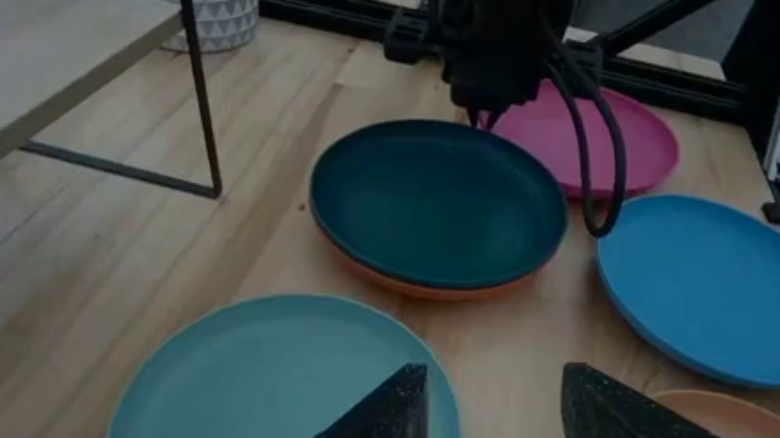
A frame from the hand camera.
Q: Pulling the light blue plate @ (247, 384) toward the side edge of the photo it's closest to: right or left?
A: left
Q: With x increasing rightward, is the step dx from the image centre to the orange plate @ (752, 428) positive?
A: yes
